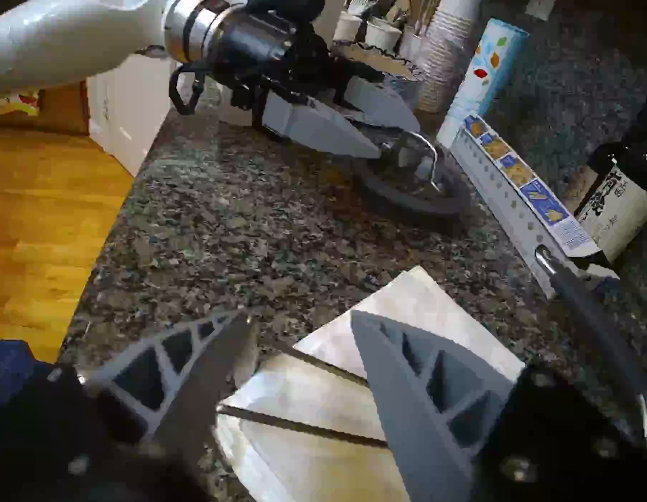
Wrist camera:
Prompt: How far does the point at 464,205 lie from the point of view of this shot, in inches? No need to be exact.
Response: roughly 15 in

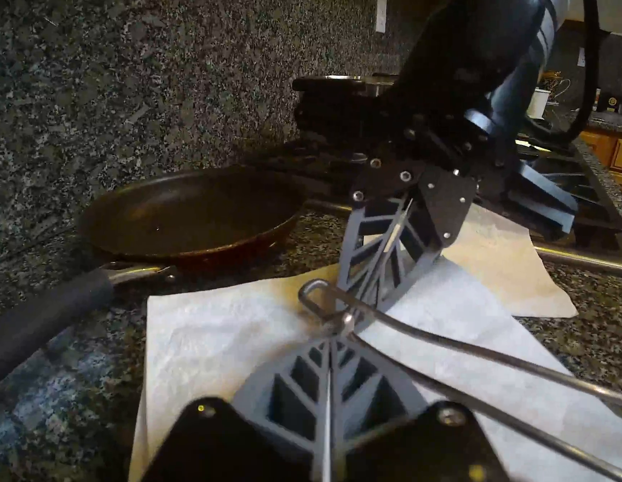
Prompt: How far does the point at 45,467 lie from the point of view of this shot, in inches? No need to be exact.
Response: roughly 6 in

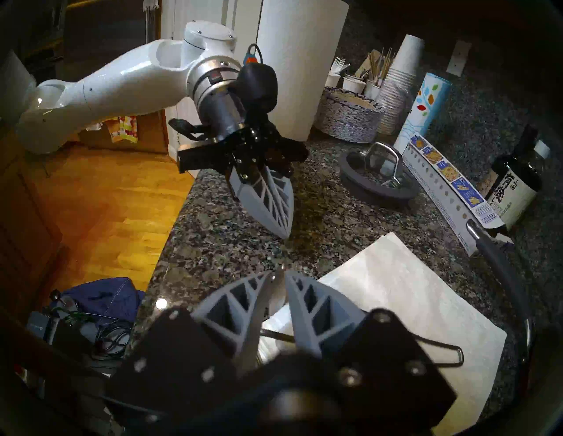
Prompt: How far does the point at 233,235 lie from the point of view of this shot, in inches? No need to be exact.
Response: roughly 10 in

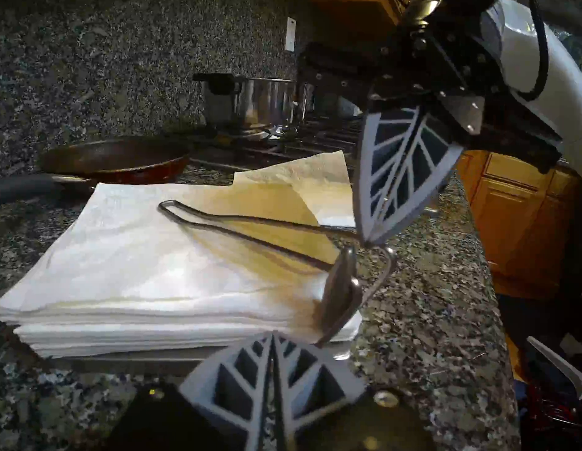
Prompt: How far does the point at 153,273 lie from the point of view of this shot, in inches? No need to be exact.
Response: roughly 6 in

